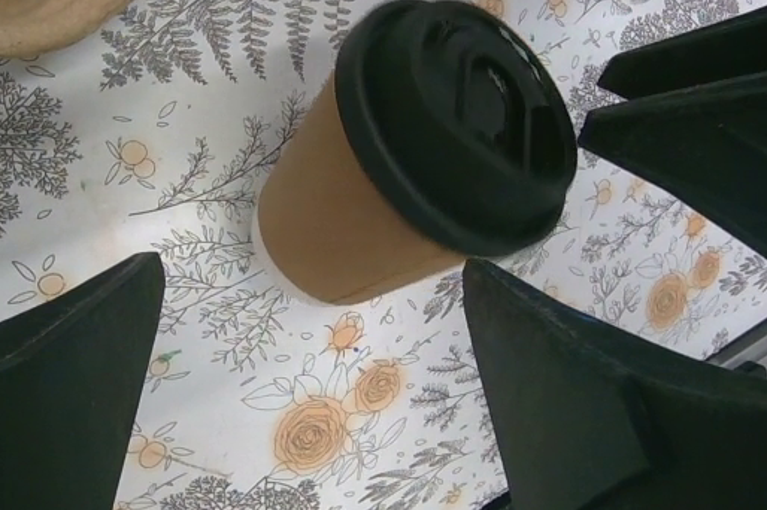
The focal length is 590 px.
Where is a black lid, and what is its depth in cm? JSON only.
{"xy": [455, 118], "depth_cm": 15.7}
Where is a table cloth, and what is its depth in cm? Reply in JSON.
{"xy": [300, 428], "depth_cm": 29.0}
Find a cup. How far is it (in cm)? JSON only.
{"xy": [429, 160], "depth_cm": 15.7}
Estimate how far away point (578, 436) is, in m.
0.086
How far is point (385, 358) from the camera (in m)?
0.303
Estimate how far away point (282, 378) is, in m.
0.280
